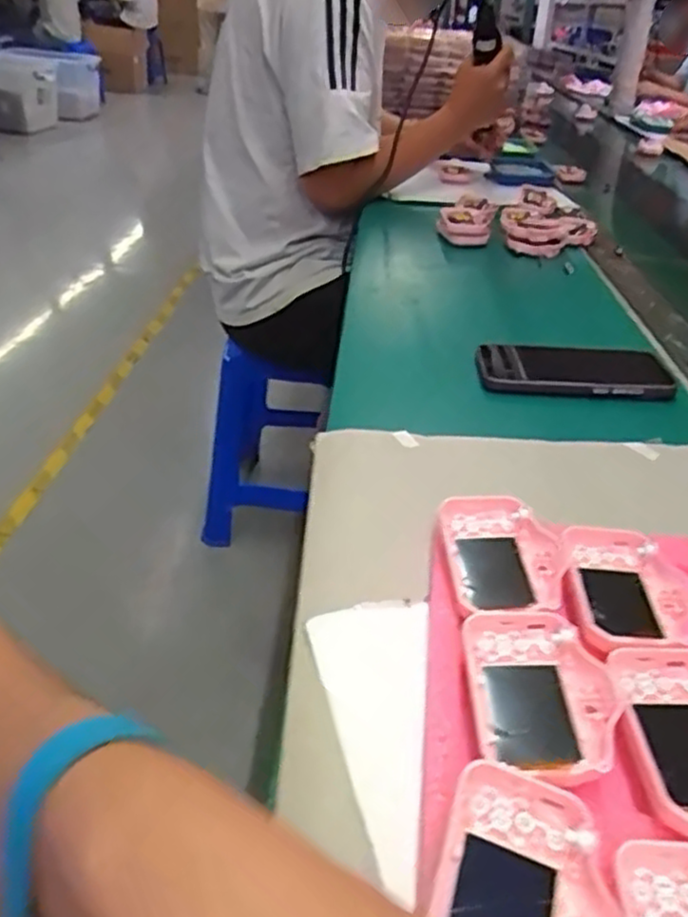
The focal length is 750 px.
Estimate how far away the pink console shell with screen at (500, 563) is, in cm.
39.8
